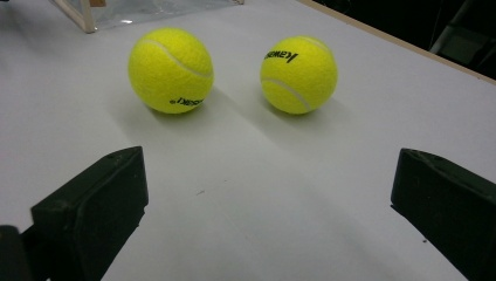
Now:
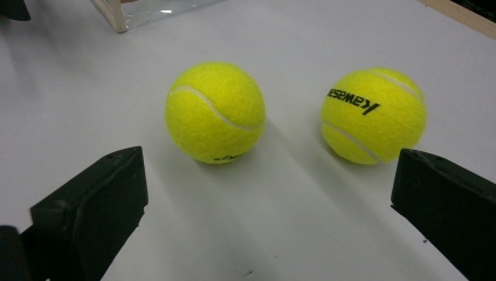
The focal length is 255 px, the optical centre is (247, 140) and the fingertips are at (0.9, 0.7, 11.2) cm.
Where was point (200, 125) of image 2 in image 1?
[157, 66]
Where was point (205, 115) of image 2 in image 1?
[161, 58]
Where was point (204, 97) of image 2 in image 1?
[160, 45]
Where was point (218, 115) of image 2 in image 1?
[172, 58]
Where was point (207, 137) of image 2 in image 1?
[163, 76]
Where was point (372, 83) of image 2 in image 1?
[292, 41]
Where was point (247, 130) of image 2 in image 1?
[196, 74]
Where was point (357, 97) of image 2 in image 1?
[282, 52]
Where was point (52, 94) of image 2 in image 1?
[21, 72]
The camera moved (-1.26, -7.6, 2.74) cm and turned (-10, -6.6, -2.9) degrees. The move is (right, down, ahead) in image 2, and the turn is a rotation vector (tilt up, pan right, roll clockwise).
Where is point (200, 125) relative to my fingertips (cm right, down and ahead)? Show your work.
Match in image 1: (157, 66)
Lens distortion: small
With the camera's turn undone = (157, 66) rotated by (10, 6.6, 2.9) degrees = (189, 14)
Disparity in y = 14 - 125 = -111 px
Pixels from centre = 14 - 140 = -126 px
Depth = (focal length * move down - pixels from centre * move ahead) / disparity = (255 * (-7.6) - (-126) * 2.74) / (-111) = (-1938 - (-345.24)) / (-111) = -1592.76 / (-111) = 14.3 cm
Right of the camera = (x - centre x) * depth / focal length = (200 - 247) * 14.3 / 255 = -2.6 cm
Down from the camera = (y - centre y) * depth / focal length = (125 - 140) * 14.3 / 255 = -0.8 cm
Offset = (right, down, depth) - fingertips = (-2.6, -0.8, 14.3) - (0.9, 0.7, 11.2) = (-3.5, -1.5, 3.1) cm
Between the fingers? no
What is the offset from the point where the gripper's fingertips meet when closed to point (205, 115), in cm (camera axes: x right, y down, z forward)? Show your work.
Match in image 1: (161, 58)
Lens distortion: small
With the camera's turn undone = (161, 58) rotated by (10, 6.6, 2.9) degrees = (193, 5)
Disparity in y = 5 - 115 = -110 px
Pixels from centre = 5 - 140 = -135 px
Depth = (focal length * move down - pixels from centre * move ahead) / disparity = (255 * (-7.6) - (-135) * 2.74) / (-110) = (-1938 - (-369.9)) / (-110) = -1568.1 / (-110) = 14.3 cm
Right of the camera = (x - centre x) * depth / focal length = (205 - 247) * 14.3 / 255 = -2.4 cm
Down from the camera = (y - centre y) * depth / focal length = (115 - 140) * 14.3 / 255 = -1.4 cm
Offset = (right, down, depth) - fingertips = (-2.4, -1.4, 14.3) - (0.9, 0.7, 11.2) = (-3.3, -2.1, 3.1) cm
Between the fingers? no
